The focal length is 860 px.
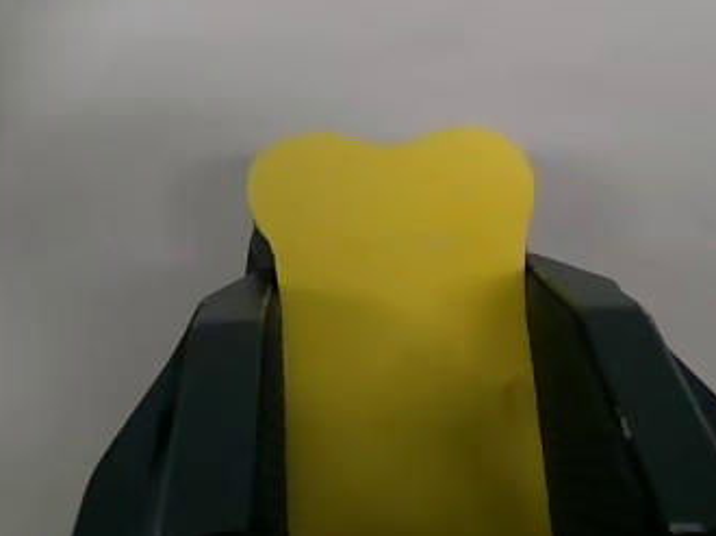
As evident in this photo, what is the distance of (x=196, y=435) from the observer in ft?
0.220

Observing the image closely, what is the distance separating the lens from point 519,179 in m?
0.101

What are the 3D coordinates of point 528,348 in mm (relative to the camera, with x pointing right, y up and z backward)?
(18, -8, -93)

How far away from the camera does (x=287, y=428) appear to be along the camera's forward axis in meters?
0.088

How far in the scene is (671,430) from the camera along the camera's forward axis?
0.069m

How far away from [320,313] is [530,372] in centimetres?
2.3

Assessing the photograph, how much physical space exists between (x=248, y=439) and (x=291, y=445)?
0.072 ft

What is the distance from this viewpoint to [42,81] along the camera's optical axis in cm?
10.8

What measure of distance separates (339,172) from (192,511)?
0.046 metres

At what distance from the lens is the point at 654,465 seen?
2.62 inches

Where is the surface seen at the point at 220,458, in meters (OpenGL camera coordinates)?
(-0.011, -0.014, -0.066)

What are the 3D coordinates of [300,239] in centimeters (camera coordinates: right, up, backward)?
(-0.6, 0.3, -9.4)

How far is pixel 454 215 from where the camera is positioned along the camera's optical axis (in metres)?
0.096

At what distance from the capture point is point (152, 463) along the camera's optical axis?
0.221 feet

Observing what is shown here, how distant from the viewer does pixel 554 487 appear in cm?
8.5

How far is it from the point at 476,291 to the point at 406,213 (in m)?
0.011

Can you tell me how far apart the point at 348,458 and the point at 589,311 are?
0.092 ft
